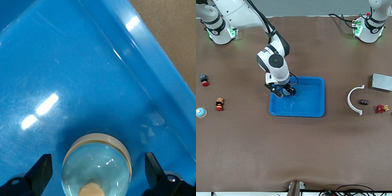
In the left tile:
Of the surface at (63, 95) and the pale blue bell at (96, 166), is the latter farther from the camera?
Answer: no
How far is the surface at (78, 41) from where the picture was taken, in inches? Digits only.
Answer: 5.6
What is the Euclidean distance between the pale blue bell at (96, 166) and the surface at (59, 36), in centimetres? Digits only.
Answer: 11.5
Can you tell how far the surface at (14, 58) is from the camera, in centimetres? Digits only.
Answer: 15.0
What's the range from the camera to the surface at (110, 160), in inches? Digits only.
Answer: 5.0
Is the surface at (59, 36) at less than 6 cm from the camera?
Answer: no
